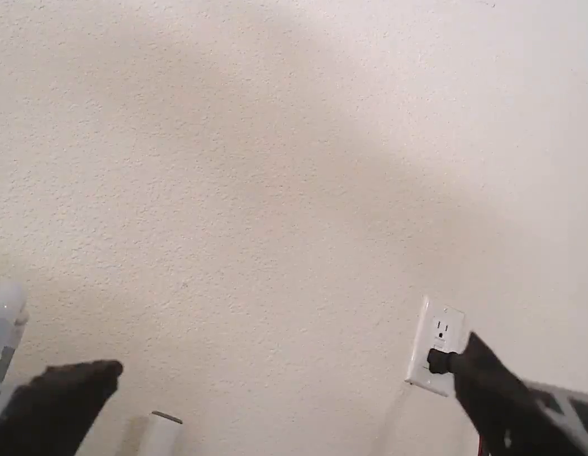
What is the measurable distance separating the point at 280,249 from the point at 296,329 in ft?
0.30

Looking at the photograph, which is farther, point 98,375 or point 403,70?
point 403,70

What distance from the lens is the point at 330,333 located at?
63.2 cm

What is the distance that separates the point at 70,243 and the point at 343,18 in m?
0.48

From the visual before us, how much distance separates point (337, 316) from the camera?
25.24 inches

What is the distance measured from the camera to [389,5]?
0.79 m

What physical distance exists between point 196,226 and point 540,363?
53.2 centimetres

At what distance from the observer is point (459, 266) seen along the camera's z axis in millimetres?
738

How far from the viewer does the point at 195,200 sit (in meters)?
0.60

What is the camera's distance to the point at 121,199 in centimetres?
56.2

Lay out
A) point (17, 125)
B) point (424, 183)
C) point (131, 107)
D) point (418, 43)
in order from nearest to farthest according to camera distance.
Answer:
1. point (17, 125)
2. point (131, 107)
3. point (424, 183)
4. point (418, 43)

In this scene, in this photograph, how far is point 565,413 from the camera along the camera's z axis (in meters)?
0.08

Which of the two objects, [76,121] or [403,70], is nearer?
[76,121]

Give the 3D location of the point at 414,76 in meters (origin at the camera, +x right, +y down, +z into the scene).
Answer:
(0.175, -0.219, 0.781)

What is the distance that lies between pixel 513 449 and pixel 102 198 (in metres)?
0.53

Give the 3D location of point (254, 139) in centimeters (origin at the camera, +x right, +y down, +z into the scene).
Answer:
(-4.7, -10.7, 64.6)

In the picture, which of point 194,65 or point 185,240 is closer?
point 185,240

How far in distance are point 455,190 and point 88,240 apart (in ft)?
1.63

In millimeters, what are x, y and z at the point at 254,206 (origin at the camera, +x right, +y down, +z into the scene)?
(-46, -25, 626)

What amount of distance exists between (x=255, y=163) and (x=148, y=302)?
0.20m

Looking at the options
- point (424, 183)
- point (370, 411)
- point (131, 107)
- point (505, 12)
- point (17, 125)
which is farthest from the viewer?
point (505, 12)

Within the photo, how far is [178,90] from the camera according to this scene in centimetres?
61.8

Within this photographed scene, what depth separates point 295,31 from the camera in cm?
70.8
